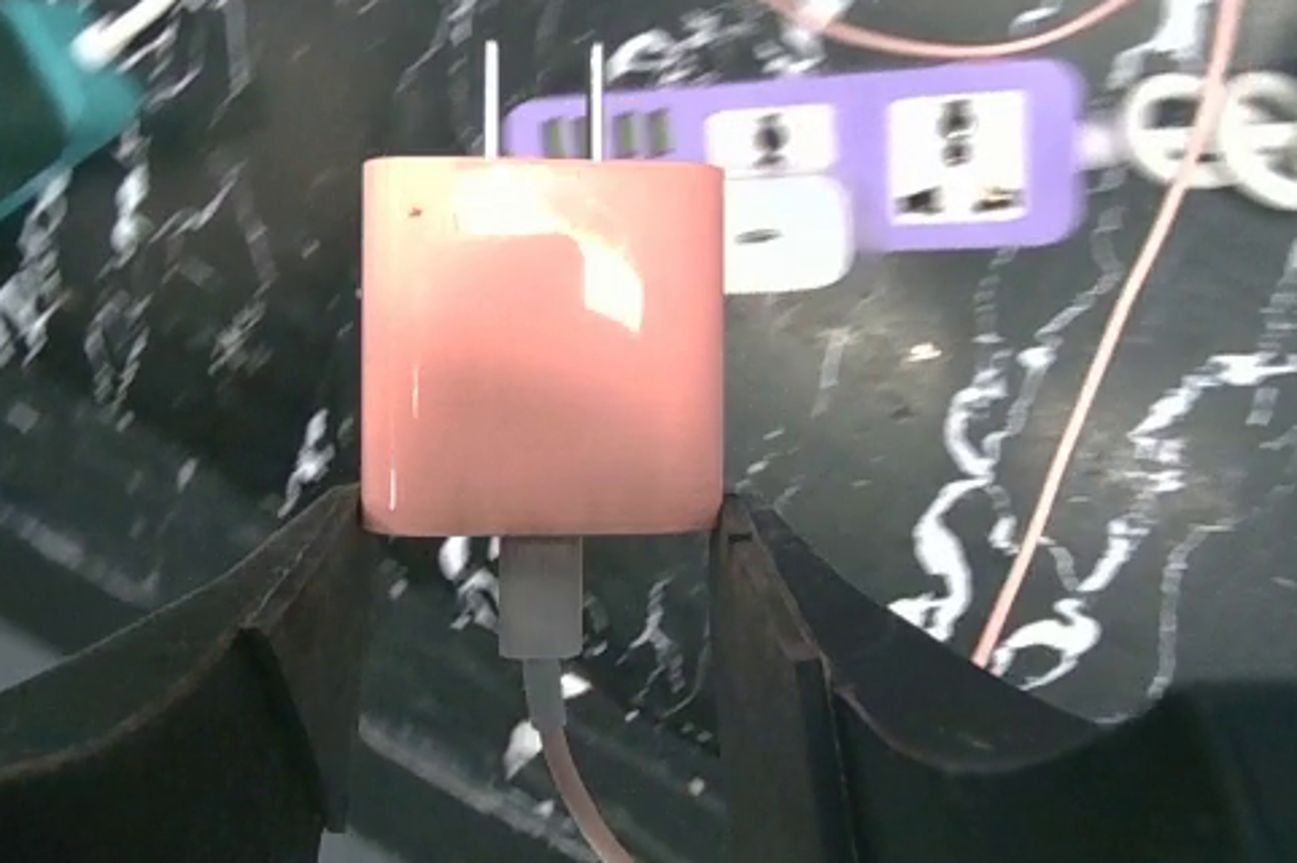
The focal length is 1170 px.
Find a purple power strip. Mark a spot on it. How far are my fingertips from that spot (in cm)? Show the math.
Where the fingertips would meet: at (541, 515), depth ≈ 14.9 cm
Purple power strip: at (915, 149), depth ≈ 31.3 cm
Forward = object depth − fingertip depth = 31.3 − 14.9 = 16.4 cm
Right of the fingertips ≈ 9.2 cm
Down from the fingertips ≈ -7.8 cm
Total distance = √(forward² + right² + down²) = √(16.4² + 9.2² + (-7.8)²) = 20.4 cm
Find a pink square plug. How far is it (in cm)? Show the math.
Position in the image: (540, 262)
Edge pixels: (543, 160), (543, 535)
Size in the image = 535 − 160 = 375 px
Actual size ≈ 4.1 cm
Depth = focal length × actual size ÷ size in the image = 1170 × 4.1 ÷ 375 = 12.8 cm
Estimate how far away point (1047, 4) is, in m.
0.321
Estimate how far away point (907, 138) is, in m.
0.313
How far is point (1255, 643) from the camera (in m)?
0.355
